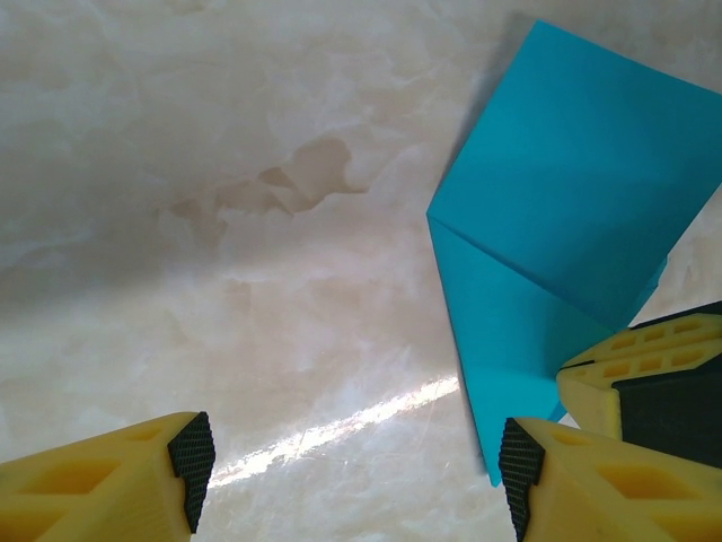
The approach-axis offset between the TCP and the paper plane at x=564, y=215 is 116 mm.
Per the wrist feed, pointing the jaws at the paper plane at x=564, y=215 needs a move up.
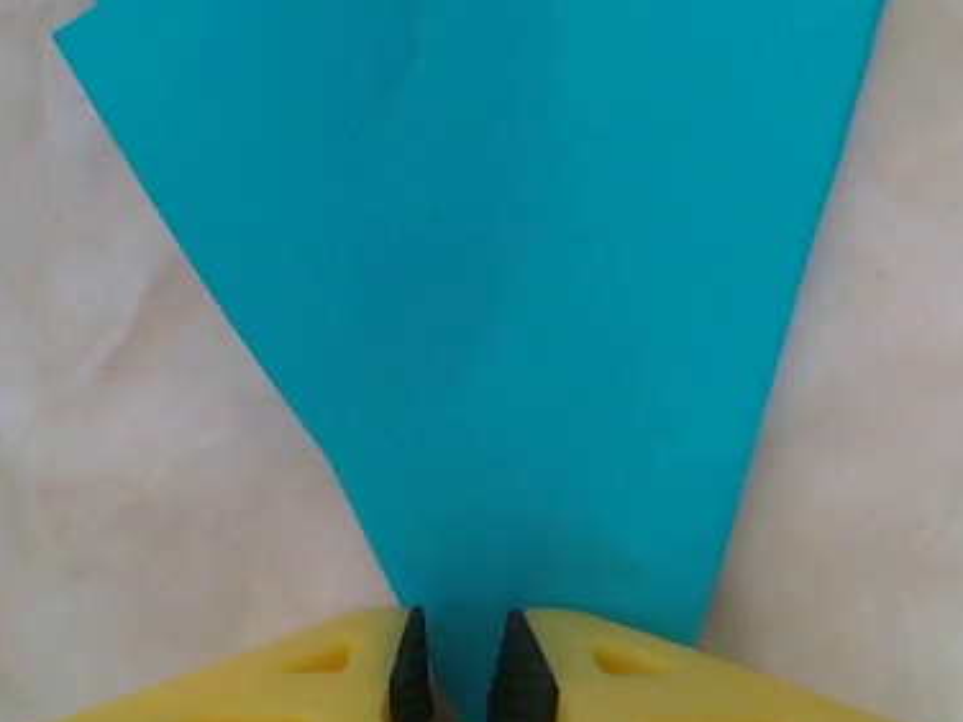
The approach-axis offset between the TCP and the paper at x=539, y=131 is 13 mm.
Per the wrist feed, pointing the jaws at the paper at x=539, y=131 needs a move up.
